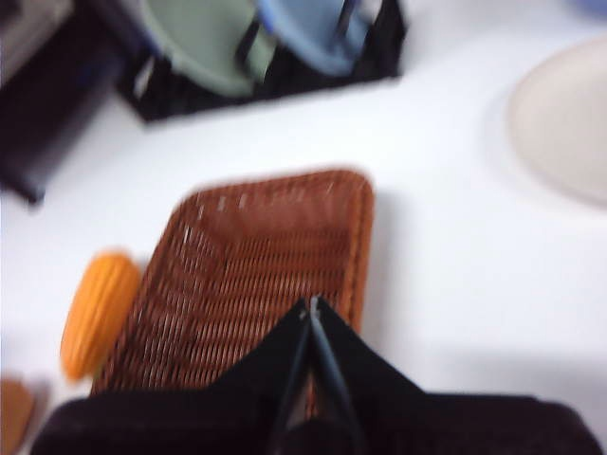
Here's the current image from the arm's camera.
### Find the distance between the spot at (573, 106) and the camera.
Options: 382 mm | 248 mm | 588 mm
382 mm

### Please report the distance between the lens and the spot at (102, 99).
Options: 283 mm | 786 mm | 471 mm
786 mm

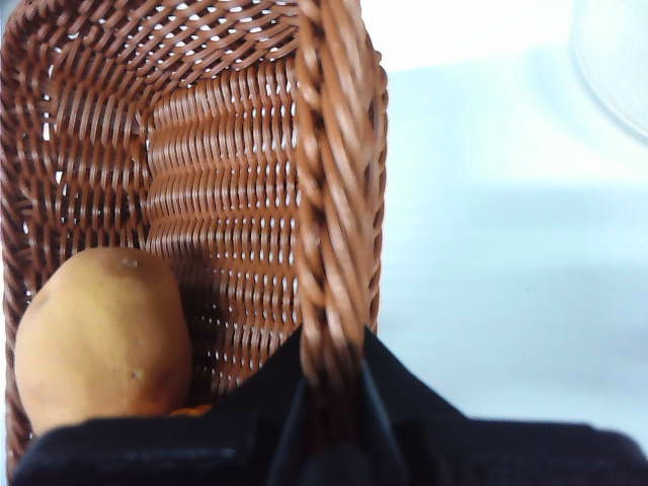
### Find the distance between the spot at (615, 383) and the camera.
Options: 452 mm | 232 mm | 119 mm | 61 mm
232 mm

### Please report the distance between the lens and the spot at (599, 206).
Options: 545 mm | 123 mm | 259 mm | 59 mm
259 mm

